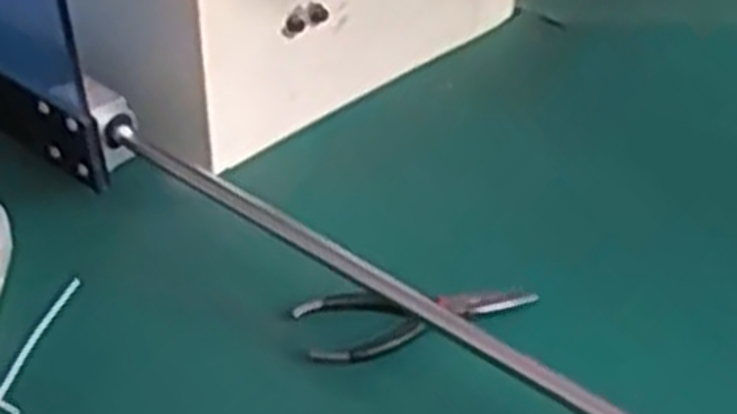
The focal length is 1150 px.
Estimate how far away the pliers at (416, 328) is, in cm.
59.9
